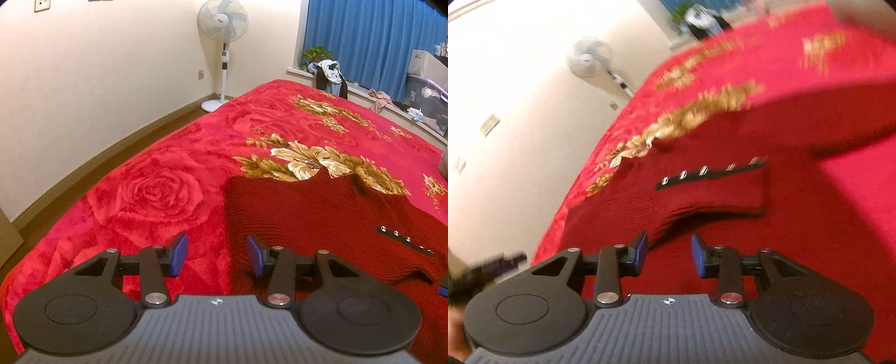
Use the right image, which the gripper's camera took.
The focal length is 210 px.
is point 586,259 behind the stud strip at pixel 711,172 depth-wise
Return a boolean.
false
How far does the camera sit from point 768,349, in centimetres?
3.5 cm
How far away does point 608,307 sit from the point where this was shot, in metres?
0.054 m
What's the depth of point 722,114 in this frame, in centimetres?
37.3 cm
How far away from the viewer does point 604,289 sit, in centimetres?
6.2 cm
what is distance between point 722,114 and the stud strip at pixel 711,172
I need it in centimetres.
15.4 cm
